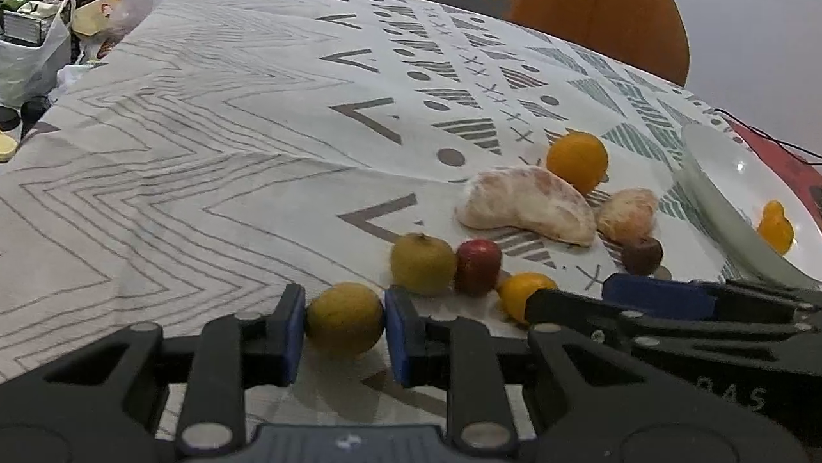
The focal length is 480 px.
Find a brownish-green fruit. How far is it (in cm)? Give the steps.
Position in the image: (421, 260)
Opposite edges: (391, 254), (454, 274)
Size in pixels = sqrt((454 - 391)^2 + (274 - 254)^2) = 66 px
Actual size: about 2.8 cm
Depth = focal length * actual size / size in pixels = 480 * 2.8 / 66 = 20.4 cm
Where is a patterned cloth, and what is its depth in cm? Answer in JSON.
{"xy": [272, 127], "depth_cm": 26.6}
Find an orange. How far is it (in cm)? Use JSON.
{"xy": [577, 156], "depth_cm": 27.2}
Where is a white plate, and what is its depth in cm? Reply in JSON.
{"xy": [727, 179], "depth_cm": 36.9}
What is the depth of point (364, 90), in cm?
31.8
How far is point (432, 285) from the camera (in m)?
0.19
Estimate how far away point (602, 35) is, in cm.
84.4
